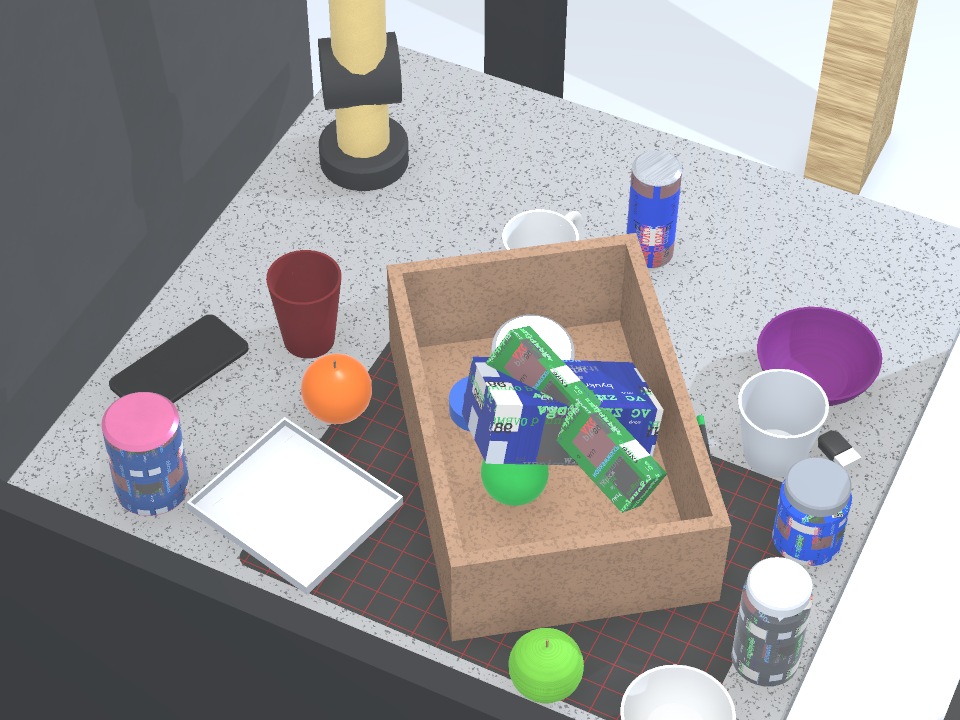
The distance from the jar located at (772, 621) to the can located at (655, 205) is 0.5 m.
Out of the phone located at (182, 361) and the jar located at (772, 621), closest to the camera is the jar.
The range from the camera to the plug located at (838, 449) is 2.1 m.
